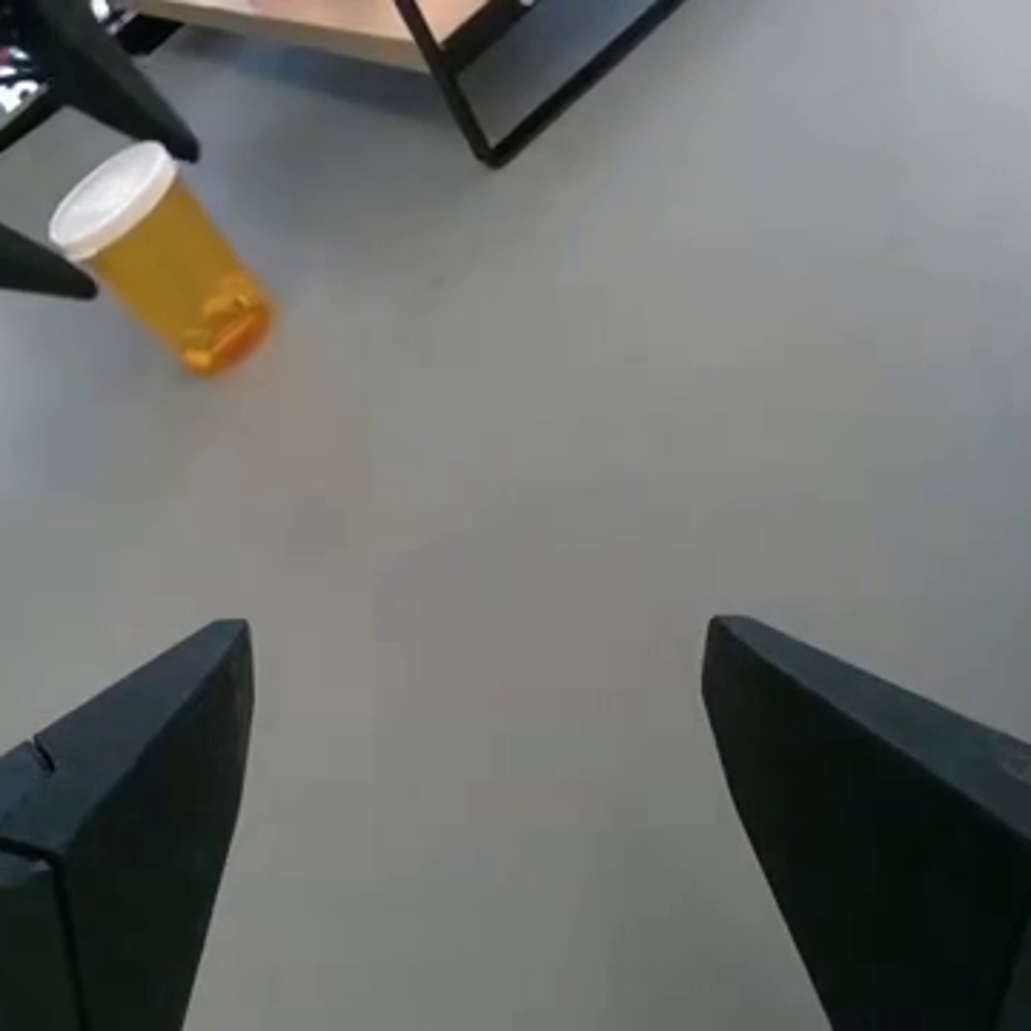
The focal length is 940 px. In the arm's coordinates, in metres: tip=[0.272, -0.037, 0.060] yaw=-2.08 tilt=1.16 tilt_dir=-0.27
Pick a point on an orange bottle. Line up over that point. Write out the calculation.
Orange bottle: at (167, 264)
Spot straight below the gripper: (680, 865)
Gap right in the picture: about -0.109 m
Gap up in the picture: about 0.190 m
Picture right, in the arm's axes = (cos(yaw), sin(yaw)) = (cos(-2.08), sin(-2.08)) = (-0.487, -0.873)
Picture up, in the arm's axes = (-sin(yaw), cos(yaw)) = (0.873, -0.487)
Move = gap right * picture right + gap up * picture up = -0.109 * (-0.487, -0.873) + 0.190 * (0.873, -0.487) = (0.219, 0.003) m
Target = tip + move = (0.272, -0.037) + (0.219, 0.003) = (0.491, -0.034) m
Distance to move = sqrt(0.219^2 + 0.003^2) = 0.219 m
Lined up already (within 0.02 m)? 0.219 >= 0.02, so no
